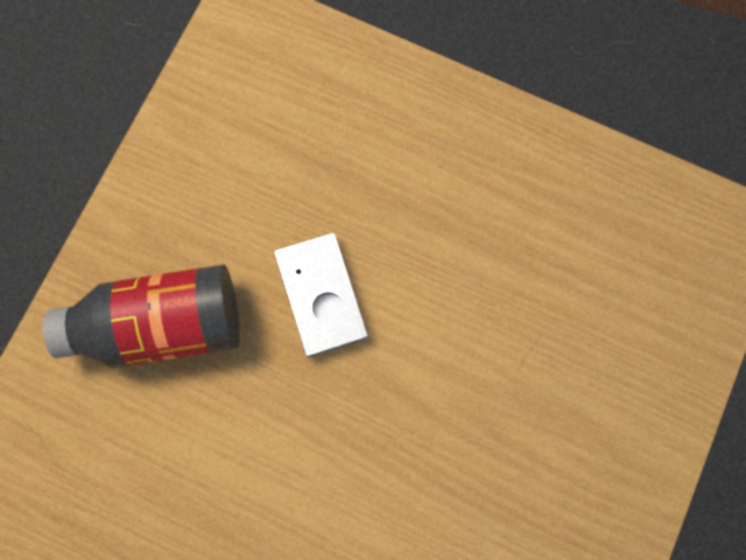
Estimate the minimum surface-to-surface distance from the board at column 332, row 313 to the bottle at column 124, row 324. 0.031 m.
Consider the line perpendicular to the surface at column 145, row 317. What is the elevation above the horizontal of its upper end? 82 deg.
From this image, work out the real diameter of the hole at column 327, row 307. 0.020 m.
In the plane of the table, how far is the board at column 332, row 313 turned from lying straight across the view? 72 deg.
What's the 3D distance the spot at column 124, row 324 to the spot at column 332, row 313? 0.127 m.
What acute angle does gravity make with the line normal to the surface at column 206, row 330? 38 deg.
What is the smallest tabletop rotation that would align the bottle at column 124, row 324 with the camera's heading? 78 deg.
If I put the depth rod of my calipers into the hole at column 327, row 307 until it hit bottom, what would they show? 0.010 m.
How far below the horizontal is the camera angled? 79 deg.
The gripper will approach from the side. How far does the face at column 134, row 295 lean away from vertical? 65 deg.
